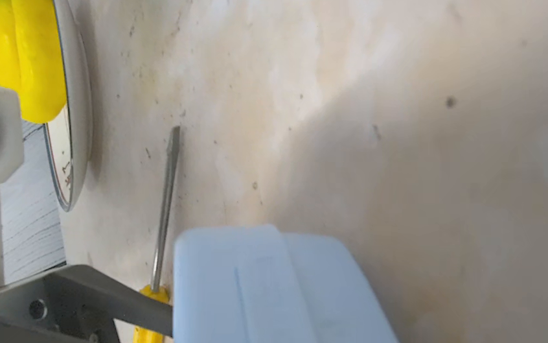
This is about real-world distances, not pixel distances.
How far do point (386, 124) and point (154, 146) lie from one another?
16.9 centimetres

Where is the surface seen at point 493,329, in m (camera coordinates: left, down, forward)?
(-0.041, 0.027, 0.076)

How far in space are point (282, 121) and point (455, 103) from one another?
0.195 ft

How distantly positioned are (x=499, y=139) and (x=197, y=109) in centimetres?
13.5

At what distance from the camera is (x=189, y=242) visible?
9.0 cm

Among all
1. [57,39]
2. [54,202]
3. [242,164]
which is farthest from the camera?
[54,202]

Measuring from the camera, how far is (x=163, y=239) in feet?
0.763

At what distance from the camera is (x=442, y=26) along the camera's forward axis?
86 millimetres

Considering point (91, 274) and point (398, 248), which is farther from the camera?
point (91, 274)

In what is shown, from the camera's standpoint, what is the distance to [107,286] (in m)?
0.166

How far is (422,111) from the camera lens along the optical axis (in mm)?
90

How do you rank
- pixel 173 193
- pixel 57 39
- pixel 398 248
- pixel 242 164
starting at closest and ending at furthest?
pixel 398 248, pixel 242 164, pixel 173 193, pixel 57 39

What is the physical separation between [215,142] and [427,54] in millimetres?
104

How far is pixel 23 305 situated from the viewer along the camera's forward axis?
0.153 meters

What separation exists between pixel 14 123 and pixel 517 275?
0.163m

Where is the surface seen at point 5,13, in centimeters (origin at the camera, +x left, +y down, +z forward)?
(19.1, -10.0, 34.2)

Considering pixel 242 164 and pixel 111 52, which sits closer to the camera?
pixel 242 164

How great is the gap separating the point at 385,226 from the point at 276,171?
0.048 metres

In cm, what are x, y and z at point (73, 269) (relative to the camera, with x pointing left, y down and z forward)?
(7.9, 3.7, 16.9)

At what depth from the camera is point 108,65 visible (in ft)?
1.030

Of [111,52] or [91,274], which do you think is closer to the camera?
[91,274]

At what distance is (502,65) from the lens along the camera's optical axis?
7.6cm

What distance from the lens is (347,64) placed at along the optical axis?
10.9 cm
